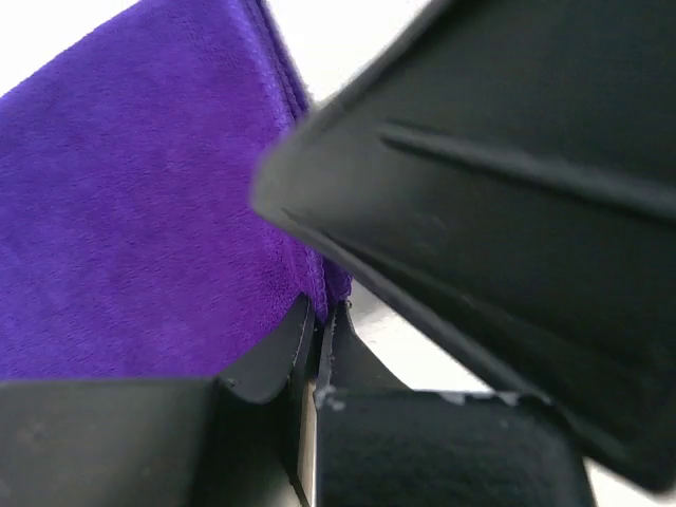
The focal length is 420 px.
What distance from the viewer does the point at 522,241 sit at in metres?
0.061

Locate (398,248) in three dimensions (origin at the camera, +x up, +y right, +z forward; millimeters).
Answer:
(2, 11, 76)

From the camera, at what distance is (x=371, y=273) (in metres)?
0.080

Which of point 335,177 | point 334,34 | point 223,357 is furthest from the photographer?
point 223,357

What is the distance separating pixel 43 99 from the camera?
162mm

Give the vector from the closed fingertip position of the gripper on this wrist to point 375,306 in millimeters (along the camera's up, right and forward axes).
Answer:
(-5, 23, 36)

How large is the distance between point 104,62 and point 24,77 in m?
0.034

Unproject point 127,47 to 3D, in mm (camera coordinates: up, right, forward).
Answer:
(79, -78, 154)

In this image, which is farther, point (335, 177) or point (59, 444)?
point (335, 177)

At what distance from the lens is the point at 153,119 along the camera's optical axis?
161 millimetres

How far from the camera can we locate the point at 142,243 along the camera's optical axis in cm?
17.2

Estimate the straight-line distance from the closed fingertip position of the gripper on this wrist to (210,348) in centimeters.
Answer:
5.8

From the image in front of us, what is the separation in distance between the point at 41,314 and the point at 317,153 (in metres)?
0.167

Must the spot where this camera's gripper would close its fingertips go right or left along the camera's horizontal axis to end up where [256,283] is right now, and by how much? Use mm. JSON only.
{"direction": "left", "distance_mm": 27}

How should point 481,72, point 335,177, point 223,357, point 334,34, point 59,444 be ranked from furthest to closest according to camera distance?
point 223,357 → point 334,34 → point 335,177 → point 481,72 → point 59,444

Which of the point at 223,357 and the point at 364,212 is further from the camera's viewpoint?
the point at 223,357

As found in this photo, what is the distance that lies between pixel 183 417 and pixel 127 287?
6.47 inches

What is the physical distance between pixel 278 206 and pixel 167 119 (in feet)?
0.303

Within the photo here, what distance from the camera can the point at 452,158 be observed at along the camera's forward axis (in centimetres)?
6.7

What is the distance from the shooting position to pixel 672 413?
0.046 m

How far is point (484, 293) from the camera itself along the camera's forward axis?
0.066m

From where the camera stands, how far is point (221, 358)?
0.174 meters

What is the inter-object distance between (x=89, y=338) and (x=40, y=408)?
17.4cm

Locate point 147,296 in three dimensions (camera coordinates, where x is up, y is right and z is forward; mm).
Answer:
(-16, -80, 176)

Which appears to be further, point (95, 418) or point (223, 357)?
point (223, 357)

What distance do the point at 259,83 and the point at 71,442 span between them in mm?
146

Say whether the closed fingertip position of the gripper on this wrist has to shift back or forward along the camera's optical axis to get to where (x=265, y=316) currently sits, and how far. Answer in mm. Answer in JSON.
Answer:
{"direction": "forward", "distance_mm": 20}
